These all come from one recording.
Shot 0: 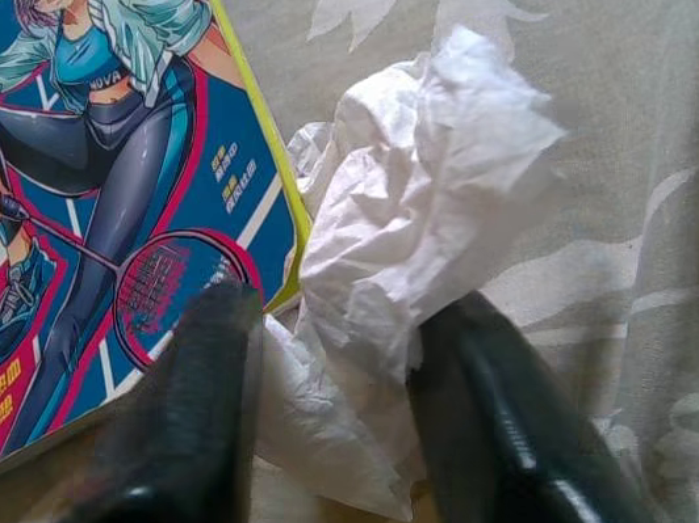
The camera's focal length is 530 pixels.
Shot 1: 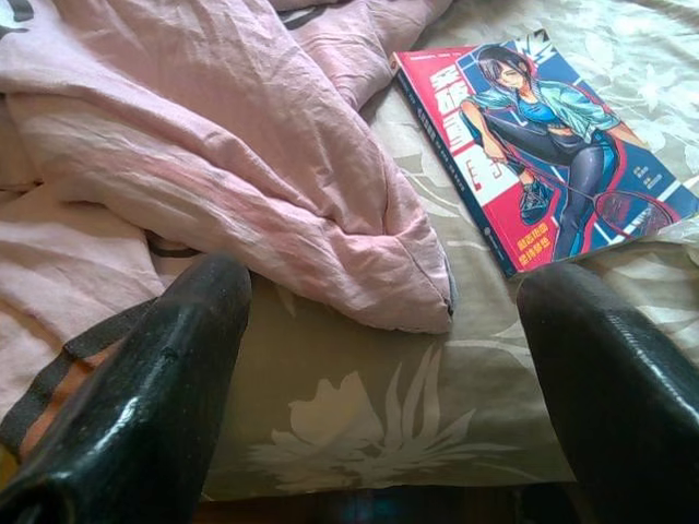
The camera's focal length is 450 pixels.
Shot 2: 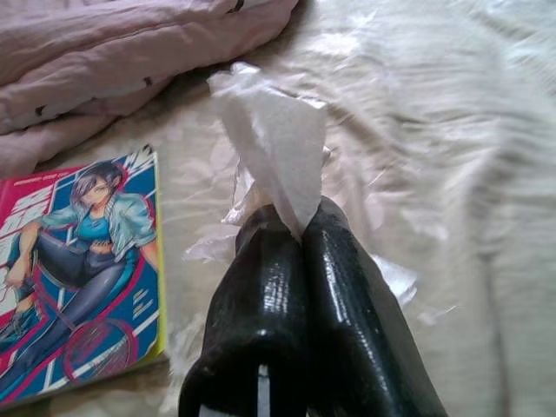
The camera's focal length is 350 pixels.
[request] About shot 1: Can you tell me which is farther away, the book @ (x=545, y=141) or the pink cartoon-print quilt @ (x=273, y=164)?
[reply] The book
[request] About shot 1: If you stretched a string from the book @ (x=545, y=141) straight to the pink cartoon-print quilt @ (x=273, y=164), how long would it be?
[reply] Around 8.5 inches
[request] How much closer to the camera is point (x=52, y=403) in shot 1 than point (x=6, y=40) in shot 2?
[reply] 7.1 inches
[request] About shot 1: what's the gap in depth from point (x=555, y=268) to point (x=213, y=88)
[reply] Around 5.7 inches
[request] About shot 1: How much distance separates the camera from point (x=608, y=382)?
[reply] Around 2.7 inches
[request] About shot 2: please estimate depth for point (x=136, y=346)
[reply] Around 8.6 inches
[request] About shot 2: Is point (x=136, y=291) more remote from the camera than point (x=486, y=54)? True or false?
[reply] False
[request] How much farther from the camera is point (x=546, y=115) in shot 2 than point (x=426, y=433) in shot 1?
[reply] 3.8 inches
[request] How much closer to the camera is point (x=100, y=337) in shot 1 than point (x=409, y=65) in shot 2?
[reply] 10.1 inches
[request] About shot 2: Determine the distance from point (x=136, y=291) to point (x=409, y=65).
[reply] Around 16.3 inches
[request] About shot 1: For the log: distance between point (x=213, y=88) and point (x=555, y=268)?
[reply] Around 8.3 inches
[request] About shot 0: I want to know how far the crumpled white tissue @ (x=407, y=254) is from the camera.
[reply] Around 3.3 inches
